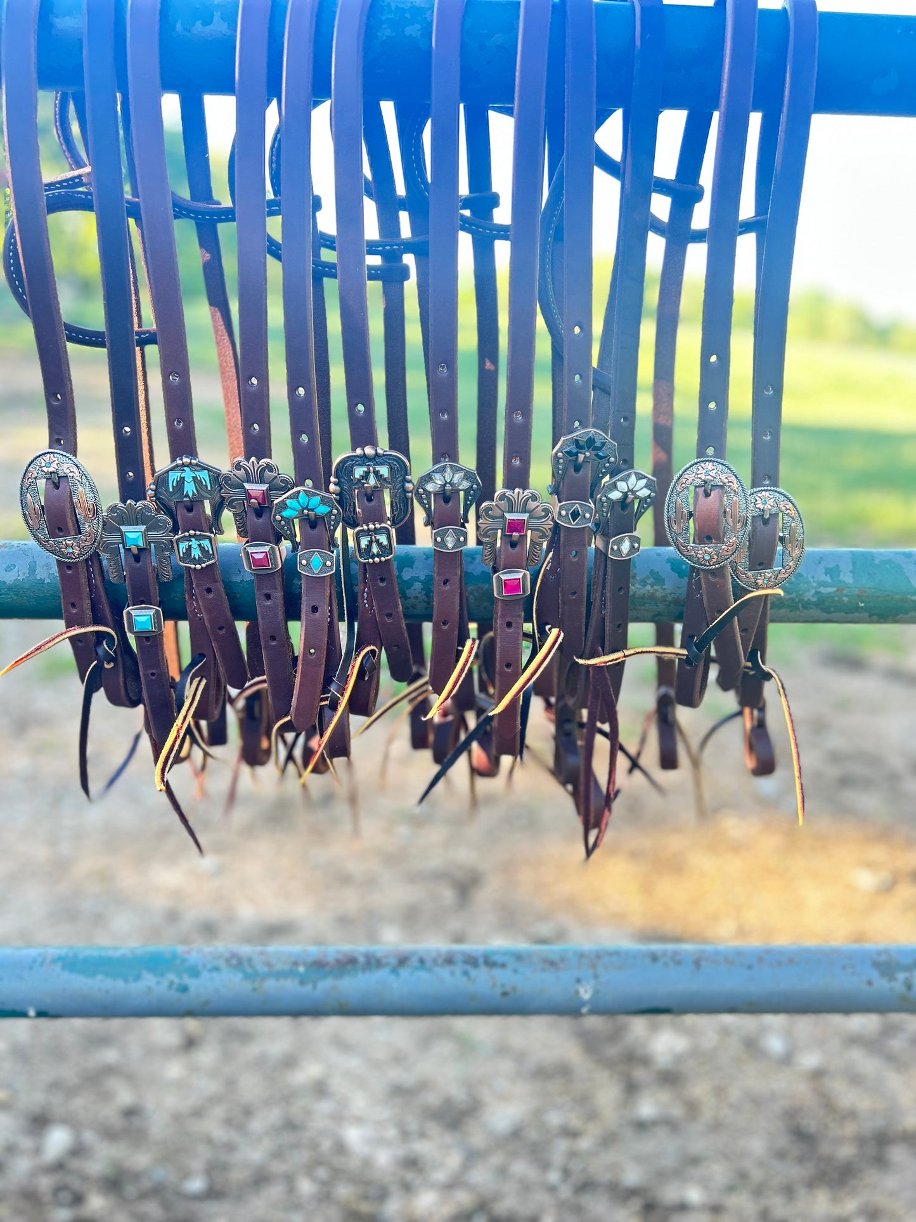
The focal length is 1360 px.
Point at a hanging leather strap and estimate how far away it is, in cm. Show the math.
Pixel: (667, 395)
Endpoints: (662, 767), (691, 111)
Size in pixels = √((691 - 662)² + (767 - 111)²) = 657 px
Physical size ≈ 38.1 cm
Depth = focal length · physical size / size in pixels = 1360 · 38.1 / 657 = 78.9 cm
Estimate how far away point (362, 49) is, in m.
0.69
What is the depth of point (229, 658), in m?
0.75
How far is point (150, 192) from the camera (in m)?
0.70
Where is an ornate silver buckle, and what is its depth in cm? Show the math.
Pixel: (81, 505)
Endpoints: (43, 450), (81, 559)
Size in pixels = √((81 - 43)² + (559 - 450)²) = 115 px
Physical size ≈ 6.0 cm
Depth = focal length · physical size / size in pixels = 1360 · 6.0 / 115 = 71.0 cm
